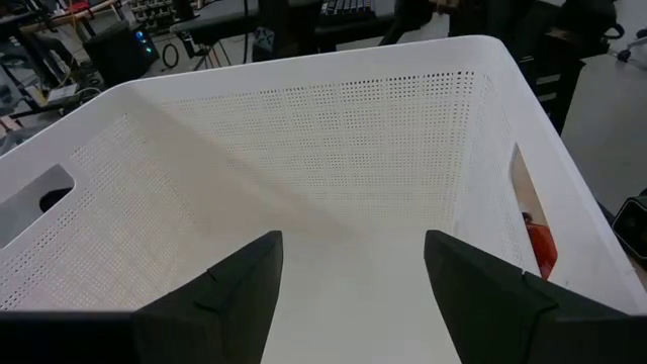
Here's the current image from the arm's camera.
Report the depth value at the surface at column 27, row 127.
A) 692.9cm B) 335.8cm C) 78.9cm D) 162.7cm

B

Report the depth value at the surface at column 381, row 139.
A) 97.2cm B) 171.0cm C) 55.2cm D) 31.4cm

D

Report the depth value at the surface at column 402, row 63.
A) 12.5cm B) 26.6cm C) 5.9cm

B

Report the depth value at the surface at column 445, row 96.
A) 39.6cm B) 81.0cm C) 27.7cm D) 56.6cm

C

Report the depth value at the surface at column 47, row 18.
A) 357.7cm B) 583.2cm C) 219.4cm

A

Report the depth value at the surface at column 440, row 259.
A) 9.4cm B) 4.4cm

A

